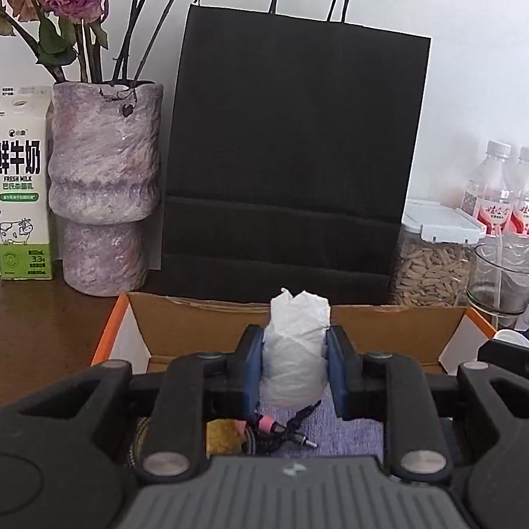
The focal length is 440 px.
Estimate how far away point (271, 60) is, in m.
0.42
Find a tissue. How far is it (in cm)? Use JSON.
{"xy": [294, 336], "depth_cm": 13.9}
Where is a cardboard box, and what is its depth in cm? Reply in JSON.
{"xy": [147, 331], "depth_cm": 36.5}
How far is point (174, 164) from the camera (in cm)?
43.5
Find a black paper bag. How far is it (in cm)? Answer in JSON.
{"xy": [294, 119], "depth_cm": 43.4}
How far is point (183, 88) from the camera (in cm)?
41.4
